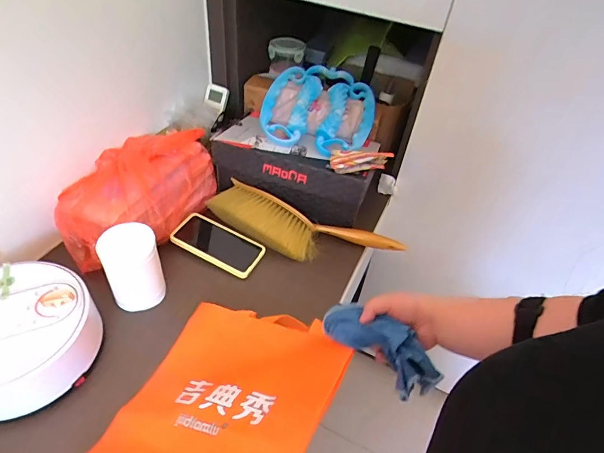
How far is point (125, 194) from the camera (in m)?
0.677
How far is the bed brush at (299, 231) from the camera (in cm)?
78.2
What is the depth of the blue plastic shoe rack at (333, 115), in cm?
85.2
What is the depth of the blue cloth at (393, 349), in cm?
50.9
